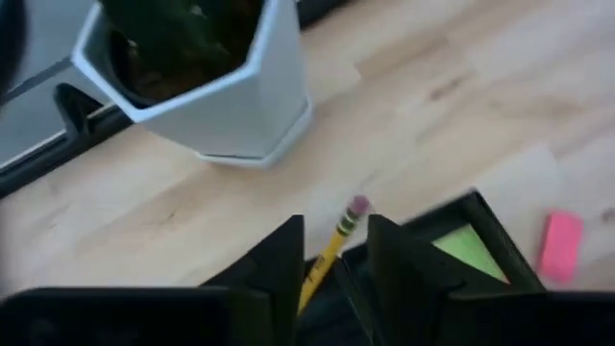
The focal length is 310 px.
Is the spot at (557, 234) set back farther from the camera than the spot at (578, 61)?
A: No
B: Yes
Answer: A
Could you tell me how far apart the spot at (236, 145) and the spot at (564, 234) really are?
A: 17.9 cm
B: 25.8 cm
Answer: B
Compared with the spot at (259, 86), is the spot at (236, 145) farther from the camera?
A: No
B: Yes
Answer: B
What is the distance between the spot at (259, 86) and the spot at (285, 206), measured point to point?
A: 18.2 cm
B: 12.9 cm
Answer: B
